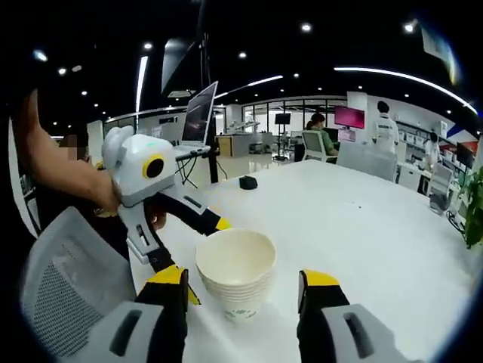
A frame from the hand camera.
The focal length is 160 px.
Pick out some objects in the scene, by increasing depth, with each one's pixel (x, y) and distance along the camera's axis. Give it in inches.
1. white paper cup: [247, 294], 4.5 in
2. laptop: [198, 113], 22.3 in
3. black computer mouse: [247, 182], 23.2 in
4. white office chair: [312, 141], 74.6 in
5. pink screen monitor: [344, 116], 83.9 in
6. wooden cabinet: [225, 142], 196.8 in

